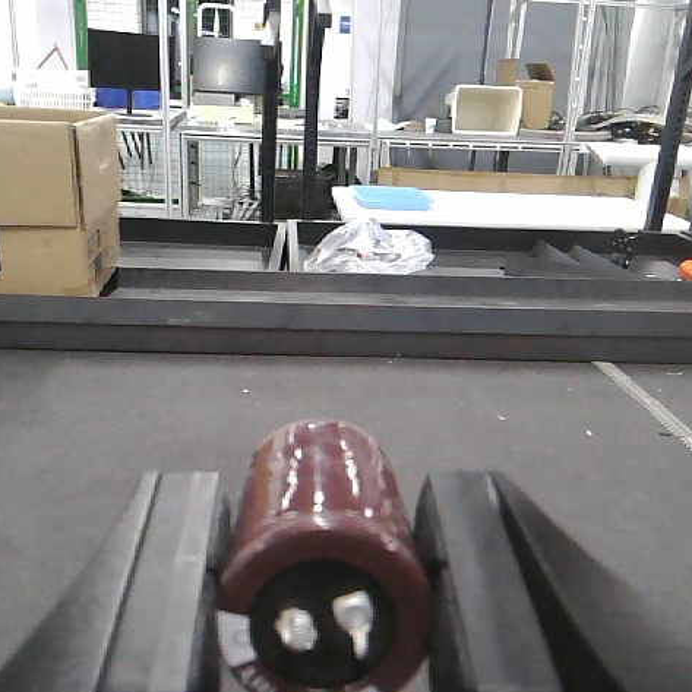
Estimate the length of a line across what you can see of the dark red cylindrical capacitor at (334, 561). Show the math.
Real size: about 2.5 cm
Opposite edges: (226, 561), (420, 561)
Size in the image = 420 - 226 = 194 px
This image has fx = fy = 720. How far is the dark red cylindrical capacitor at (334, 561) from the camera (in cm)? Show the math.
Depth = focal length * real size / size in the image = 720 * 2.5 / 194 = 9.3 cm
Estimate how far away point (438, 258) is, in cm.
178.5
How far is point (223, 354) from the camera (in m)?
0.960
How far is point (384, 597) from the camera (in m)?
0.093
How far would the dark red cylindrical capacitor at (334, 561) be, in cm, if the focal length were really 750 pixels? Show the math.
Depth = focal length * real size / size in the image = 750 * 2.5 / 194 = 9.7 cm
